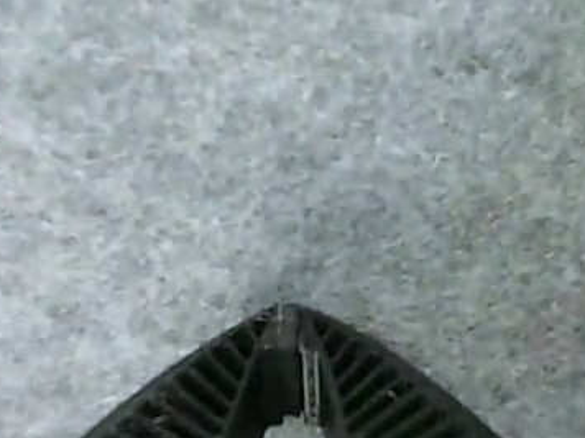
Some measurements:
[request] Please report the distance between the lens and the spot at column 74, row 424. Use cm. Number only.
[reply] 12.5
[request] depth from camera for the spot at column 133, row 238
Use cm. Number only.
[reply] 11.7
[request] What's the camera depth reading for the spot at column 41, row 27? Use cm. Number only.
[reply] 10.9
[request] i need the depth for the spot at column 107, row 379
Use cm. Number only.
[reply] 12.3
[request] How far off is the spot at column 82, row 227 from whoever took this picture? Use cm. Number only.
[reply] 11.6
[request] please estimate depth for the spot at column 503, row 45
Use cm. Number only.
[reply] 10.8
